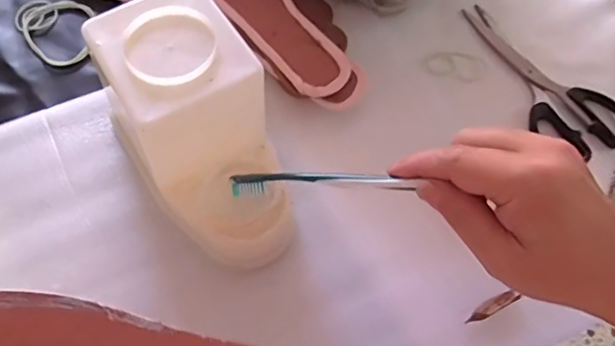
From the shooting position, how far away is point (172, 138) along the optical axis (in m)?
0.34

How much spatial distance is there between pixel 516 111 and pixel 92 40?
382mm

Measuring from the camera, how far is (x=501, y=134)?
12.21 inches

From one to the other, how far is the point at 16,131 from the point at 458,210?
15.15 inches

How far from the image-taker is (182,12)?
364 millimetres

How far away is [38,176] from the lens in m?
0.42

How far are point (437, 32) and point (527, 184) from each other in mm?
300

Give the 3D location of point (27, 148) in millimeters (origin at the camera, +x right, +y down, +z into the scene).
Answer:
(-256, -23, 433)

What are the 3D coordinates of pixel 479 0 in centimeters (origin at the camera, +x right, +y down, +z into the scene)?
(17.3, -17.6, 56.5)

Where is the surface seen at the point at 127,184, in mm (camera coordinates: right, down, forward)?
(-153, 10, 408)

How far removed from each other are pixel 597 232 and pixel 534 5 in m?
0.35

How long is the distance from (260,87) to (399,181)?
4.68 inches

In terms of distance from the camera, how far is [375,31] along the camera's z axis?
0.52 meters

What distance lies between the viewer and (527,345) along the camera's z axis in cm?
39.2

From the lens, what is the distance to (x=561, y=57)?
536 millimetres

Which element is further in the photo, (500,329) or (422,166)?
(500,329)

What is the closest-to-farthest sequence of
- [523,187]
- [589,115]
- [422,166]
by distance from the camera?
[523,187] → [422,166] → [589,115]

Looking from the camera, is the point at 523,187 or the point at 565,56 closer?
the point at 523,187

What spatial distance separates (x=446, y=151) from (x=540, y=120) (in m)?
0.23

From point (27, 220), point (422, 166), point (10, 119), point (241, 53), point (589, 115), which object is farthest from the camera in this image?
point (589, 115)

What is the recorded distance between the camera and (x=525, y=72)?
52.6 cm

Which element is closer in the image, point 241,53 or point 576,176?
point 576,176

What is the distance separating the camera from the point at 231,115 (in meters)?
0.36
